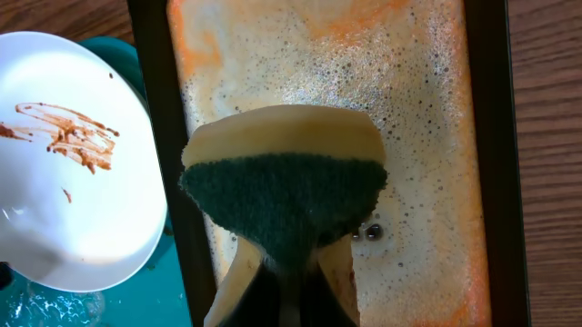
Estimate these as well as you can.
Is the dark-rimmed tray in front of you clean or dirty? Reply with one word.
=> Dirty
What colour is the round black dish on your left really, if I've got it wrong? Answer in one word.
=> White
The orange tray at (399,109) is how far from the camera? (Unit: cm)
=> roughly 17.1 centimeters
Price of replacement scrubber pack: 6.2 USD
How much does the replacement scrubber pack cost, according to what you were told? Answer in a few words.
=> 6.2 USD
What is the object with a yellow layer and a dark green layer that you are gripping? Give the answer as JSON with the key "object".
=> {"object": "sponge"}
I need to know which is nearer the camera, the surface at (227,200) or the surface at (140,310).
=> the surface at (227,200)
